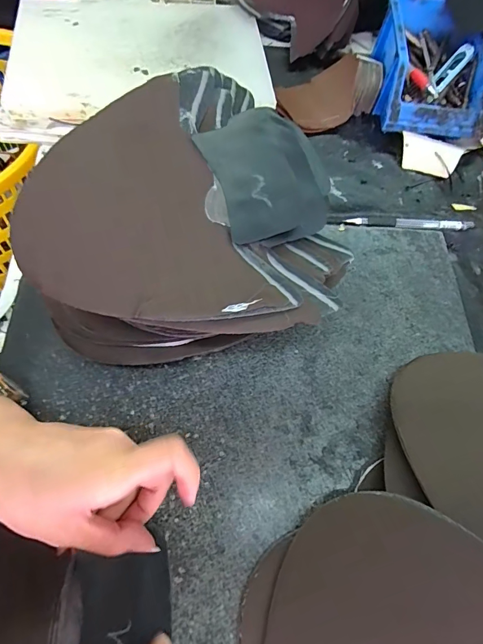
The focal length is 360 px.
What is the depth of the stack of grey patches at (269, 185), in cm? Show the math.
Edges: (242, 112), (292, 241)
Actual span ≈ 10.2 cm
Span in the image = √((292 - 242)² + (241 - 112)²) = 138 px
Depth = focal length × actual span / span in the image = 360 × 10.2 / 138 = 26.6 cm
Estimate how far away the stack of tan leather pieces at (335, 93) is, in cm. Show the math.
Edges: (282, 112), (382, 64)
Actual span ≈ 13.5 cm
Span in the image = √((382 - 282)² + (112 - 64)²) = 111 px
Depth = focal length × actual span / span in the image = 360 × 13.5 / 111 = 43.8 cm
